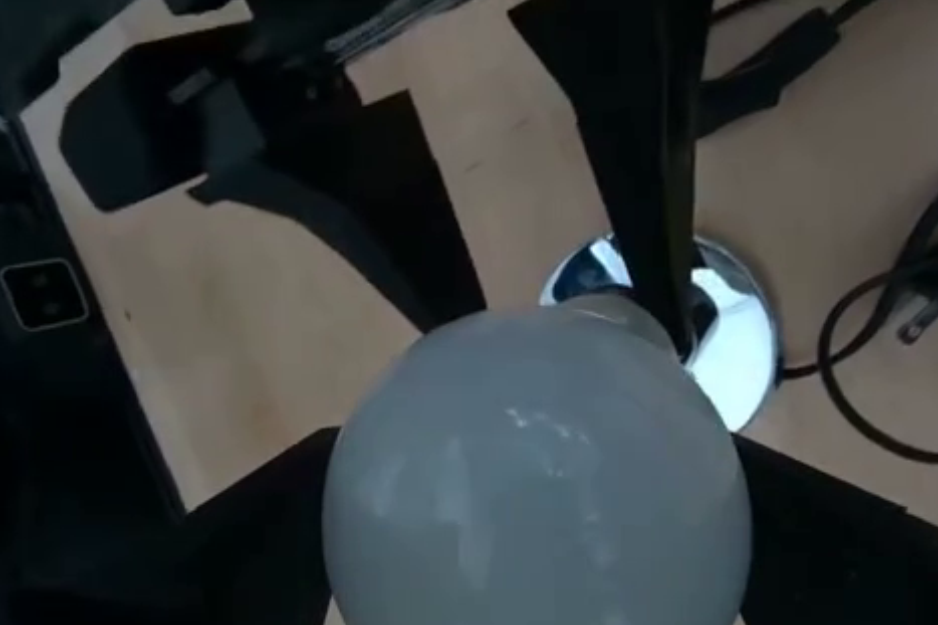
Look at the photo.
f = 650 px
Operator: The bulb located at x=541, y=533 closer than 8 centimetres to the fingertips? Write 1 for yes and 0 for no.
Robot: 1
